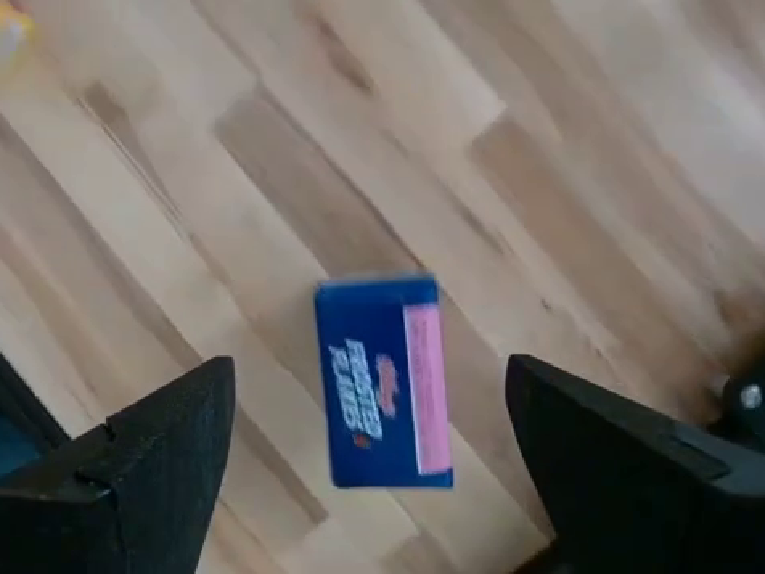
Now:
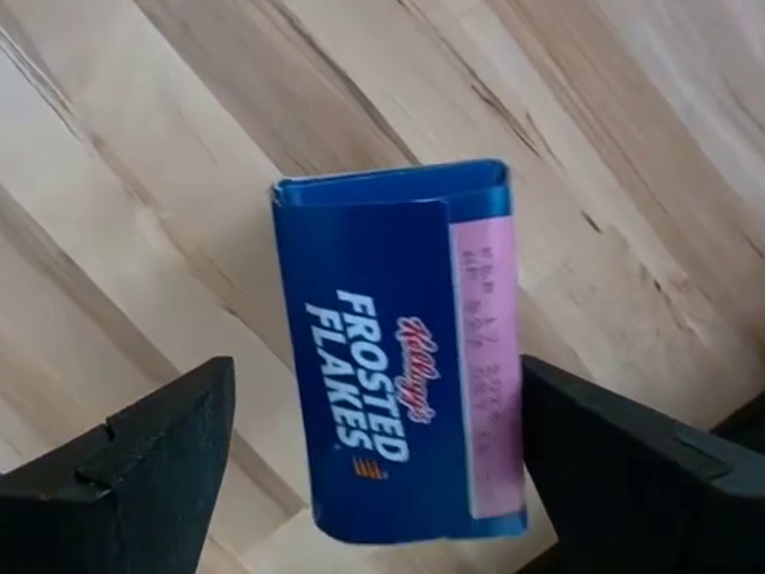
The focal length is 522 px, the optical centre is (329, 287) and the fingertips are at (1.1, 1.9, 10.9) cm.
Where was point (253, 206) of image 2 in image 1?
[300, 290]
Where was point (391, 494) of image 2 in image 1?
[374, 457]
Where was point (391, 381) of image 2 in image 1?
[373, 391]
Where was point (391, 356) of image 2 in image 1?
[373, 377]
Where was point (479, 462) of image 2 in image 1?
[422, 440]
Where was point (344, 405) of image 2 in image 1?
[348, 403]
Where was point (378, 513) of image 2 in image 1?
[367, 468]
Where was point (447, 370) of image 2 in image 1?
[403, 386]
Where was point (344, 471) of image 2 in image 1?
[348, 442]
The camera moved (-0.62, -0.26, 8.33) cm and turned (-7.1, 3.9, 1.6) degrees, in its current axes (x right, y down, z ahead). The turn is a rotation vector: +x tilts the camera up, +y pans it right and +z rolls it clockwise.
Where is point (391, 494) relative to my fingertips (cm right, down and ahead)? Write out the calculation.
In image 1: (374, 457)
Lens distortion: small
With the camera's turn undone = (374, 457) rotated by (7.1, -3.9, -1.6) degrees = (341, 387)
Disparity in y = 387 - 494 = -107 px
Pixels from centre = 387 - 287 = 100 px
Depth = (focal length * move down - pixels from centre * move ahead) / disparity = (522 * (-0.26) - 100 * 8.33) / (-107) = (-135.72 - 833) / (-107) = -968.72 / (-107) = 9.1 cm
Right of the camera = (x - centre x) * depth / focal length = (391 - 329) * 9.1 / 522 = 1.1 cm
Down from the camera = (y - centre y) * depth / focal length = (494 - 287) * 9.1 / 522 = 3.6 cm
Offset = (right, down, depth) - fingertips = (1.1, 3.6, 9.1) - (1.1, 1.9, 10.9) = (0.0, 1.7, -1.8) cm
Between the fingers? yes
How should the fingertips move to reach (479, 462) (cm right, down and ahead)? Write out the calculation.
In image 1: (422, 440)
Lens distortion: small
With the camera's turn undone = (422, 440) rotated by (7.1, -3.9, -1.6) degrees = (387, 369)
Disparity in y = 369 - 462 = -93 px
Pixels from centre = 369 - 287 = 82 px
Depth = (focal length * move down - pixels from centre * move ahead) / disparity = (522 * (-0.26) - 82 * 8.33) / (-93) = (-135.72 - 683.06) / (-93) = -818.78 / (-93) = 8.8 cm
Right of the camera = (x - centre x) * depth / focal length = (479 - 329) * 8.8 / 522 = 2.5 cm
Down from the camera = (y - centre y) * depth / focal length = (462 - 287) * 8.8 / 522 = 3.0 cm
Offset = (right, down, depth) - fingertips = (2.5, 3.0, 8.8) - (1.1, 1.9, 10.9) = (1.4, 1.1, -2.1) cm
Between the fingers? yes
